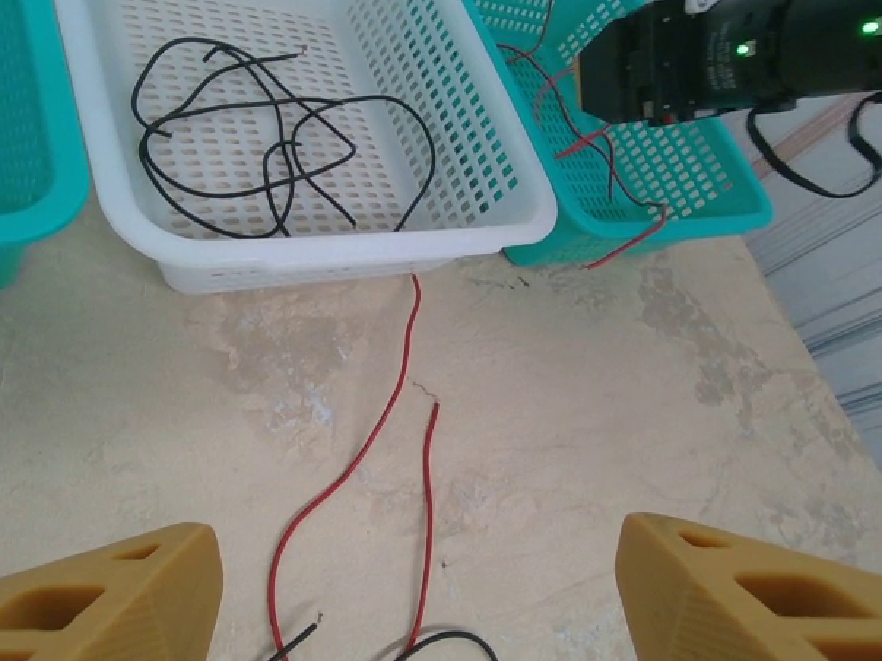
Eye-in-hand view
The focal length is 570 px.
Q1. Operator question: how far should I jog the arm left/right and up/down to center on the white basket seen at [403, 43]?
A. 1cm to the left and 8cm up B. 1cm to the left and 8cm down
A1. A

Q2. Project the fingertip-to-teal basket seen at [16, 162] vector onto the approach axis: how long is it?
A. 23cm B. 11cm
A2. A

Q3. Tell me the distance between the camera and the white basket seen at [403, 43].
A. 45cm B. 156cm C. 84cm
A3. A

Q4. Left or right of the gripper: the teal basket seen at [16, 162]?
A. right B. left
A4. B

